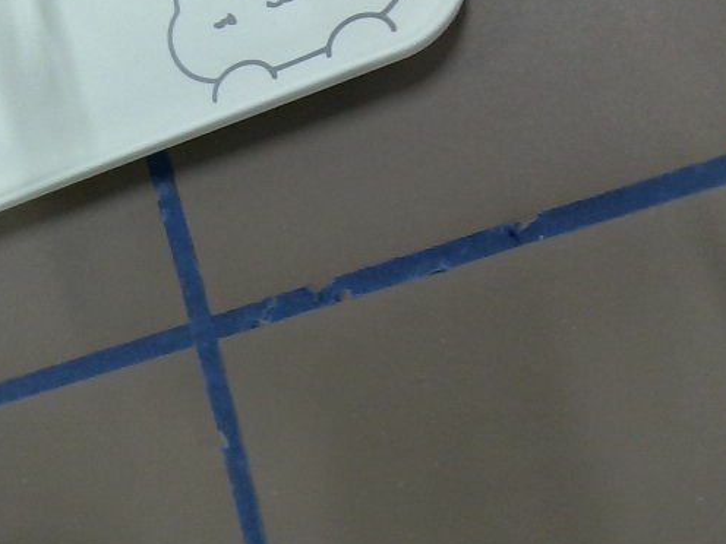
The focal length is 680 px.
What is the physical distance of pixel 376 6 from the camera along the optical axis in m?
0.264

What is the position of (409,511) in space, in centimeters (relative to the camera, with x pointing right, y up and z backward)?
(1.7, -9.0, -25.3)

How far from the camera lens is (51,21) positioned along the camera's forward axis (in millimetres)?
300

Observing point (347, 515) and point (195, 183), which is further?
point (195, 183)

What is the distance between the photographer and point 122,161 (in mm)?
282

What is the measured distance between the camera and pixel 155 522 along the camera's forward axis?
0.278 meters

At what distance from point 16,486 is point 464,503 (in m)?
0.195

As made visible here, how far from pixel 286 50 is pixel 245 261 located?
3.36 inches

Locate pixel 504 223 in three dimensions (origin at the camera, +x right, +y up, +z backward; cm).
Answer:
(5.2, 1.8, -25.0)

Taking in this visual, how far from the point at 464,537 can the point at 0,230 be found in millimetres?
237

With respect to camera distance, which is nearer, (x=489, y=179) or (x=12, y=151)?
(x=489, y=179)

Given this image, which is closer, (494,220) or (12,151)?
(494,220)

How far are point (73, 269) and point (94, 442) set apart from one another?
0.074m

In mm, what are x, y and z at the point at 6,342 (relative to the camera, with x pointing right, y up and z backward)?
(-157, -31, -300)

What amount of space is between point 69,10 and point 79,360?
0.499 feet

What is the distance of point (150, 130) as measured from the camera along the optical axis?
28.4 cm

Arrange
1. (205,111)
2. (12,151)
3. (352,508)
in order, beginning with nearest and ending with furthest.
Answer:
(352,508) → (205,111) → (12,151)

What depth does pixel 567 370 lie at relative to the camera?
24.2cm

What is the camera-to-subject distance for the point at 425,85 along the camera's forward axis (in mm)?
260

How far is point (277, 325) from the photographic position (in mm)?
269

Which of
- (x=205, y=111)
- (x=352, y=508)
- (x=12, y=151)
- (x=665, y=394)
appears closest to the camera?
(x=665, y=394)

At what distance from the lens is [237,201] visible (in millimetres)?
276
